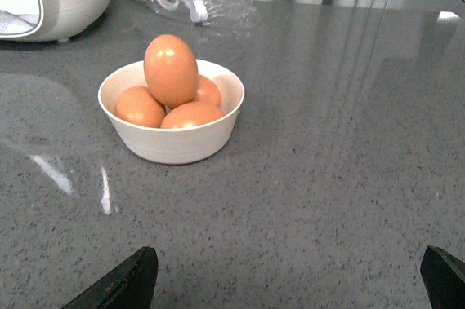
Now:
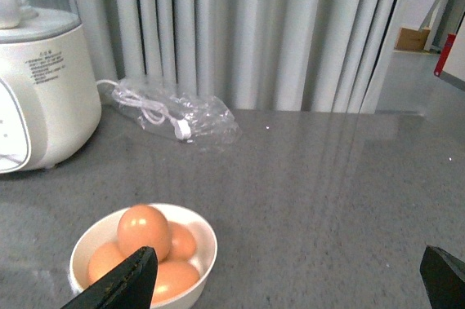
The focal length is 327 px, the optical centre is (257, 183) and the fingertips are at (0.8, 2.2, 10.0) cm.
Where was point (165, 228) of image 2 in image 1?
[193, 64]
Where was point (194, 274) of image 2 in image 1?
[221, 112]
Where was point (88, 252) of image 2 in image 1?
[115, 92]
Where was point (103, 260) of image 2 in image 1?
[130, 98]
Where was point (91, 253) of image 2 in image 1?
[117, 93]
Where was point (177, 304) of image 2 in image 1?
[205, 136]
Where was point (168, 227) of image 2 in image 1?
[195, 67]
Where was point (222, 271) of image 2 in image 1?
[247, 127]
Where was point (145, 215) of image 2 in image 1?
[172, 45]
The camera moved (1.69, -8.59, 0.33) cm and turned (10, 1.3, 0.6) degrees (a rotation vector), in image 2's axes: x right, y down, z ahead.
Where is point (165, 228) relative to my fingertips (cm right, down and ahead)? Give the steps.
In image 1: (193, 64)
Lens distortion: small
With the camera's turn undone = (193, 64) rotated by (-10, -1.3, -0.6) degrees = (187, 126)
Disparity in y = 126 - 228 = -102 px
Pixels from centre = 126 - 183 = -57 px
Depth = (focal length * move down - pixels from centre * move ahead) / disparity = (327 * (-8.59) - (-57) * 0.33) / (-102) = (-2808.93 - (-18.81)) / (-102) = -2790.12 / (-102) = 27.4 cm
Right of the camera = (x - centre x) * depth / focal length = (165 - 257) * 27.4 / 327 = -7.7 cm
Down from the camera = (y - centre y) * depth / focal length = (228 - 183) * 27.4 / 327 = 3.8 cm
Offset = (right, down, depth) - fingertips = (-7.7, 3.8, 27.4) - (0.8, 2.2, 10.0) = (-8.5, 1.6, 17.4) cm
Is that point where the fingertips would close? no
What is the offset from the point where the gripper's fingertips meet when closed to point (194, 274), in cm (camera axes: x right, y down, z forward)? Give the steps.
In image 1: (221, 112)
Lens distortion: small
With the camera's turn undone = (221, 112) rotated by (-10, -1.3, -0.6) degrees = (214, 170)
Disparity in y = 170 - 274 = -104 px
Pixels from centre = 170 - 183 = -13 px
Depth = (focal length * move down - pixels from centre * move ahead) / disparity = (327 * (-8.59) - (-13) * 0.33) / (-104) = (-2808.93 - (-4.29)) / (-104) = -2804.64 / (-104) = 27.0 cm
Right of the camera = (x - centre x) * depth / focal length = (194 - 257) * 27.0 / 327 = -5.2 cm
Down from the camera = (y - centre y) * depth / focal length = (274 - 183) * 27.0 / 327 = 7.5 cm
Offset = (right, down, depth) - fingertips = (-5.2, 7.5, 27.0) - (0.8, 2.2, 10.0) = (-6.0, 5.3, 17.0) cm
Is that point where the fingertips would close? no
